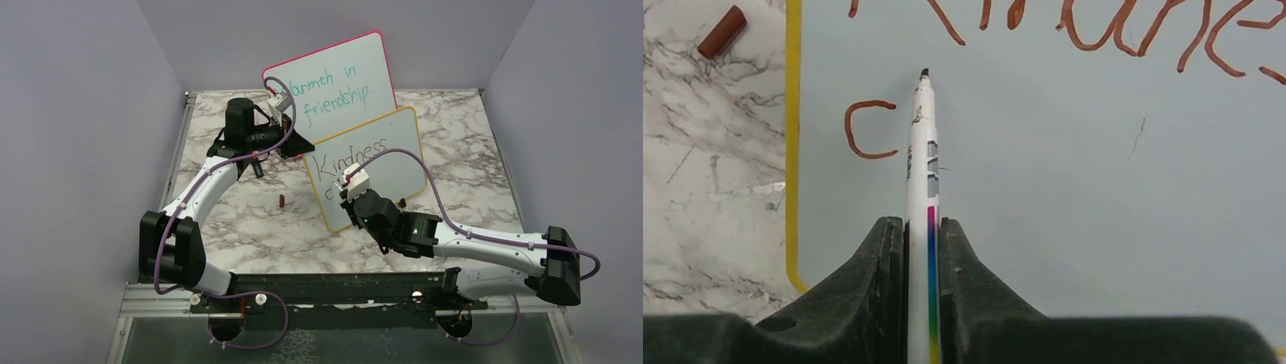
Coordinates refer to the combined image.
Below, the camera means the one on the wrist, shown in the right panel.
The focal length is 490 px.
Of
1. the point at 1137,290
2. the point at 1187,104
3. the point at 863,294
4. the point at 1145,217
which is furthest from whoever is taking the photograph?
the point at 1137,290

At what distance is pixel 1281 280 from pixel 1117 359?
0.310 m

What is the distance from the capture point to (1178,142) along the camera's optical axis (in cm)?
22.8

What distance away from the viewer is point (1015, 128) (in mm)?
220

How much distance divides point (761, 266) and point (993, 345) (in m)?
0.302

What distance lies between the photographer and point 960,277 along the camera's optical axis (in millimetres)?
97

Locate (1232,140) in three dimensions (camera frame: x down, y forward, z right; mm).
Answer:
(-19, 229, 123)

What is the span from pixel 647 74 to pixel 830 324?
33.0 centimetres

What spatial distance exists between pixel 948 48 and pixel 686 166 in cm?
21.4

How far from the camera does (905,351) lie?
0.368 ft

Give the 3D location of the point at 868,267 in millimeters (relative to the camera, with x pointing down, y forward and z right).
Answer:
(18, 102, -20)

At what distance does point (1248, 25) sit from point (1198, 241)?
0.116 m

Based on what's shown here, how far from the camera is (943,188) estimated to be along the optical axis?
238mm

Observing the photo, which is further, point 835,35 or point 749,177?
point 749,177

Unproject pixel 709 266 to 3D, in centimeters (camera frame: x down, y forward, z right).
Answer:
(5.3, 29.9, -15.9)

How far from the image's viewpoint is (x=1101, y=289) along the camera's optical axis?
28.6 centimetres

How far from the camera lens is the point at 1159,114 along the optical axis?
21.9 centimetres

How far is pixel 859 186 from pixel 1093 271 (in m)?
0.138

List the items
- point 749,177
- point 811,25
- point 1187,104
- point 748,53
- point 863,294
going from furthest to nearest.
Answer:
point 748,53 > point 749,177 > point 1187,104 > point 811,25 > point 863,294

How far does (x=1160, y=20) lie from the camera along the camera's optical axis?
0.637 feet

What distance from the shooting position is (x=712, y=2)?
1.126 feet

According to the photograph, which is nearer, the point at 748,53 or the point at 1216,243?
the point at 1216,243

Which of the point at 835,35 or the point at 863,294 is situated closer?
the point at 863,294
